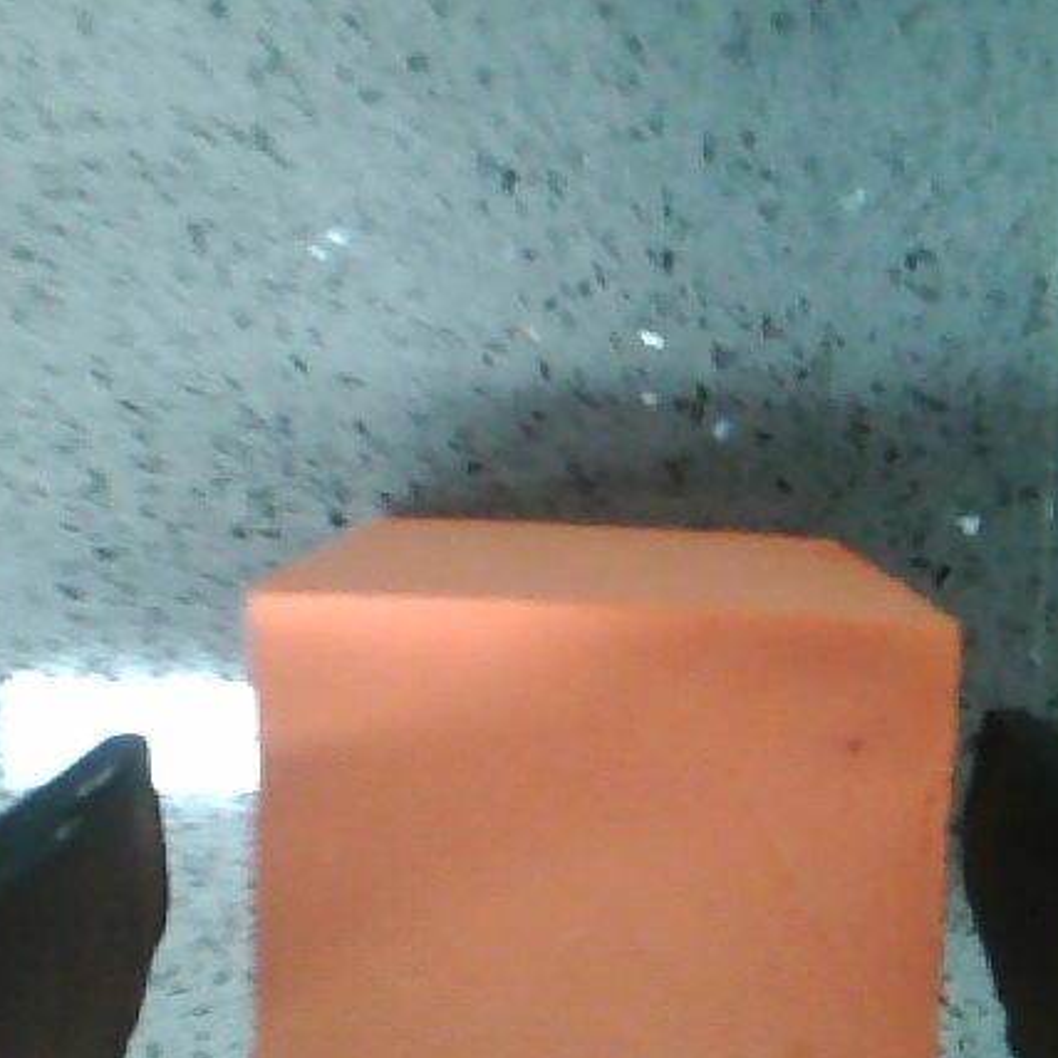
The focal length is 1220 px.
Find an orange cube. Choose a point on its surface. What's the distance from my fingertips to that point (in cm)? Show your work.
Where the fingertips would meet: at (593, 816), depth ≈ 11.7 cm
Orange cube: at (605, 784), depth ≈ 10.5 cm
Forward = object depth - fingertip depth = 10.5 - 11.7 = -1.2 cm
Right of the fingertips ≈ 0.1 cm
Down from the fingertips ≈ -0.6 cm
Total distance = √(forward² + right² + down²) = √((-1.2)² + 0.1² + (-0.6)²) = 1.3 cm
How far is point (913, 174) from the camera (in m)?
0.16
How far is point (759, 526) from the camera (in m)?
0.16
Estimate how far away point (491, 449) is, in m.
0.16
